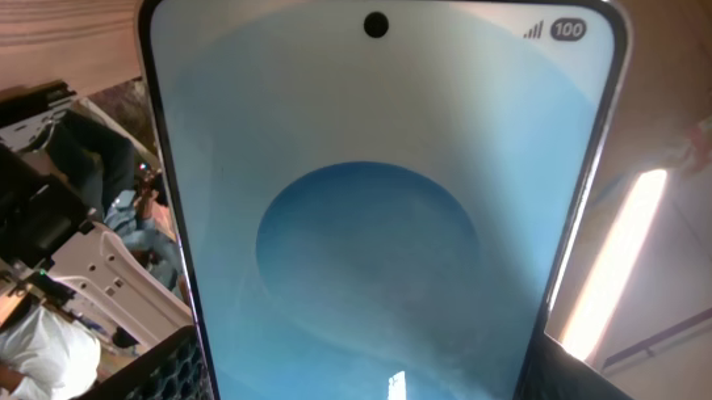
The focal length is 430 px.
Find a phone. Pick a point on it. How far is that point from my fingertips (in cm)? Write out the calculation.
Where the fingertips would meet: at (361, 348), depth ~ 9.5 cm
Phone: at (381, 110), depth ~ 6.6 cm
Ahead = object depth - fingertip depth = 6.6 - 9.5 = -2.9 cm
Right of the fingertips ~ 0.3 cm
Down from the fingertips ~ -4.7 cm
Total distance = sqrt(ahead**2 + right**2 + down**2) = sqrt((-2.9)**2 + 0.3**2 + (-4.7)**2) = 5.5 cm
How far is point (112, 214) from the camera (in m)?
1.655
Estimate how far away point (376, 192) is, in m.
0.073
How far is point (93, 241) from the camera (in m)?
0.416
